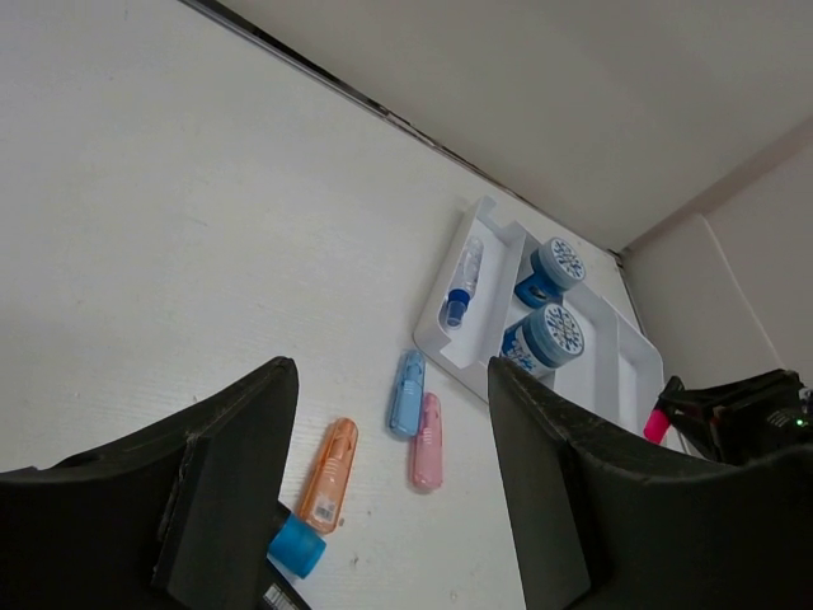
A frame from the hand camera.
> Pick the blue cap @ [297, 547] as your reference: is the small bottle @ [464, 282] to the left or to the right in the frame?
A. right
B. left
A
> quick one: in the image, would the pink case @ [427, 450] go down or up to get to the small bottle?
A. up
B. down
A
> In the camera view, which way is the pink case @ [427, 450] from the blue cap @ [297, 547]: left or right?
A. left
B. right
B
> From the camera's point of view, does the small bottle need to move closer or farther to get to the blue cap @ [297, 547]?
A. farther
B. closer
B
